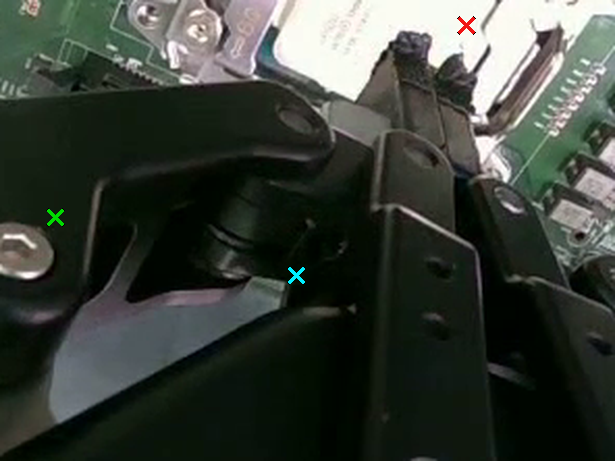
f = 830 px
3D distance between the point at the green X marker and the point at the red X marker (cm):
12.5
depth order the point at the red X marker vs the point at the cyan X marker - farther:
point at the red X marker
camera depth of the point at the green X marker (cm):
7.8
